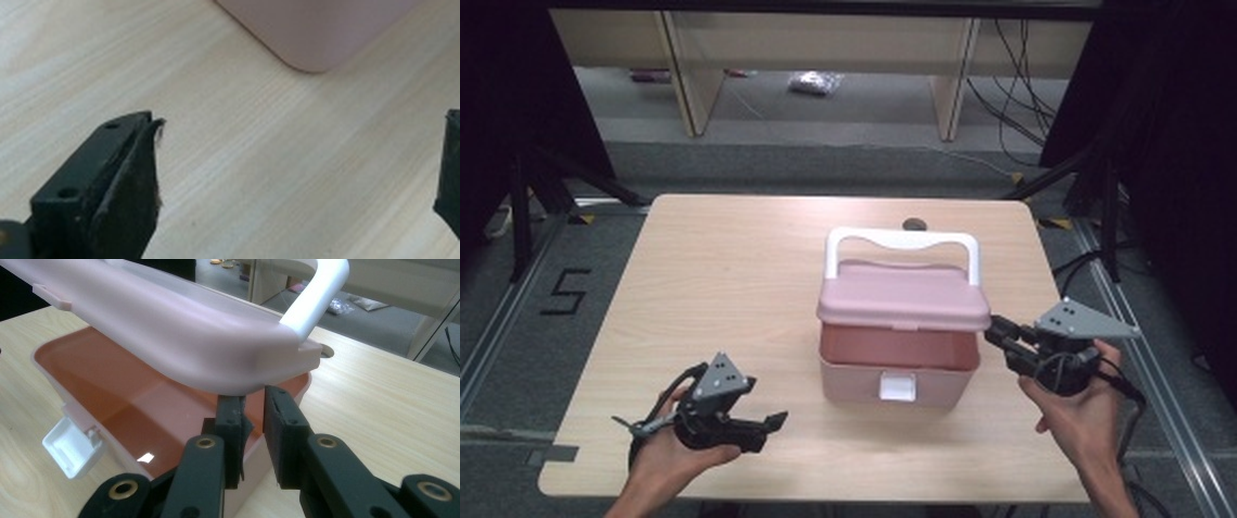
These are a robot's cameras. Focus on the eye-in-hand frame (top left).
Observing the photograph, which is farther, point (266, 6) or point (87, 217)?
point (266, 6)

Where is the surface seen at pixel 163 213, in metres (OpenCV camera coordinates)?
(-0.026, 0.033, 0.186)

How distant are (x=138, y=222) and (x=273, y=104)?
0.13 meters

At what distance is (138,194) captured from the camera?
0.296ft

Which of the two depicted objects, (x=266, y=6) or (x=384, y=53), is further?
(x=384, y=53)

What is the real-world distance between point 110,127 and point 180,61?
0.13m

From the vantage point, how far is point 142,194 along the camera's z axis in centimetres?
9.3

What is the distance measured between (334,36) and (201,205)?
0.293 feet

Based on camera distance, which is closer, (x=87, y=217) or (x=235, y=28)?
(x=87, y=217)

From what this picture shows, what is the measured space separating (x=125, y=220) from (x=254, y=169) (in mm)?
114

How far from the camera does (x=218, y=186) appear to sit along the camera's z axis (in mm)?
191

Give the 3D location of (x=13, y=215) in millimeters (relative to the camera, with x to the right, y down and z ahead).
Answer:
(-84, 33, 186)

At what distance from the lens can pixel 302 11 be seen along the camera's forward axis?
0.18 meters

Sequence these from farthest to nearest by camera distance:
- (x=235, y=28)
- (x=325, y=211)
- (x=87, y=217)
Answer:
(x=235, y=28)
(x=325, y=211)
(x=87, y=217)

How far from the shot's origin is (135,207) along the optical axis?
0.09 m

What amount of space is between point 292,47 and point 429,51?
7.7 centimetres

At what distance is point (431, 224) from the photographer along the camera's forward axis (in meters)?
0.18

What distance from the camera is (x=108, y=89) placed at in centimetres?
21.4

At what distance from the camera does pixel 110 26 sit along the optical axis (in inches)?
9.17

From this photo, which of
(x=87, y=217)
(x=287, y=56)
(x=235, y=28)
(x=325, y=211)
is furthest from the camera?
(x=235, y=28)

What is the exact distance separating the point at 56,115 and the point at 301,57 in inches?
4.40

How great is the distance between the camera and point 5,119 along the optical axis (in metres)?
0.21

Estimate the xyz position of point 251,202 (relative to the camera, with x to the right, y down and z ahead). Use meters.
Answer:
(0.009, 0.030, 0.187)
